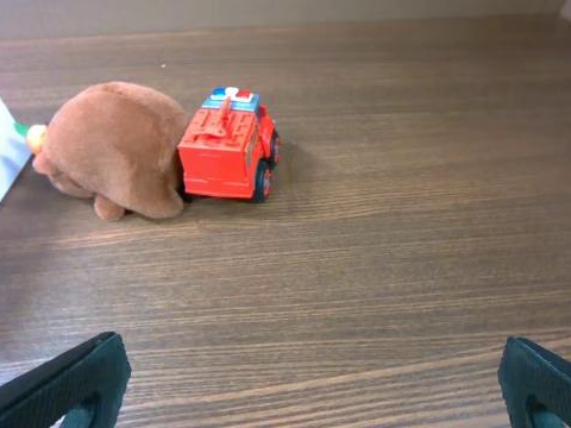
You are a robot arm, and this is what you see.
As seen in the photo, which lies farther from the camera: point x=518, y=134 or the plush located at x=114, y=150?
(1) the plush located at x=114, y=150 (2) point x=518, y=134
(2)
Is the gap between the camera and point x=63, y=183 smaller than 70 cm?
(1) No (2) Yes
(2)
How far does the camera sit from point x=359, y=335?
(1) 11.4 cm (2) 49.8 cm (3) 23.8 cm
(3)
